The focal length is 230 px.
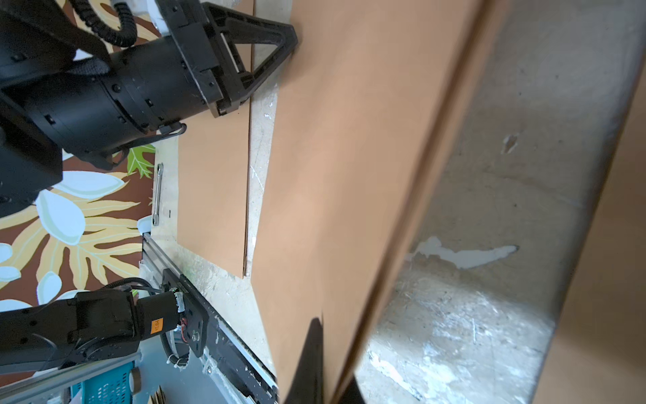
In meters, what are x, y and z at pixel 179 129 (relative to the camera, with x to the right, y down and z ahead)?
(-0.138, -0.065, 0.220)

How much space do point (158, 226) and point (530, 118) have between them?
2.174 ft

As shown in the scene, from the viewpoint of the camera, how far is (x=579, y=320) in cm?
10.6

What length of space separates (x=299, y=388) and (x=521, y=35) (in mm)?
184

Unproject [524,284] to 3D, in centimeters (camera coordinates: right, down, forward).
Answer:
(10.9, 4.2, 12.2)

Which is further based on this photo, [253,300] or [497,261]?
[253,300]

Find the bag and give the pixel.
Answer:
(332, 157)

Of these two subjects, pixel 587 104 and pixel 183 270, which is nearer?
pixel 587 104

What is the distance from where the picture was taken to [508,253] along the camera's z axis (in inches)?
4.95

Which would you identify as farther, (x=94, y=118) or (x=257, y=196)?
(x=257, y=196)

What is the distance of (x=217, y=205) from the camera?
1.129 ft

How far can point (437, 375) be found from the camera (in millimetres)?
149

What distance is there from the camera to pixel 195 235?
1.292 feet

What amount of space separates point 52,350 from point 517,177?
495 mm

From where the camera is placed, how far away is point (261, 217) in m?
0.27

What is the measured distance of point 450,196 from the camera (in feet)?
0.47

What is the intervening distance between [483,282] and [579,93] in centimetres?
10.0

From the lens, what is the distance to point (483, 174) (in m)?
0.13
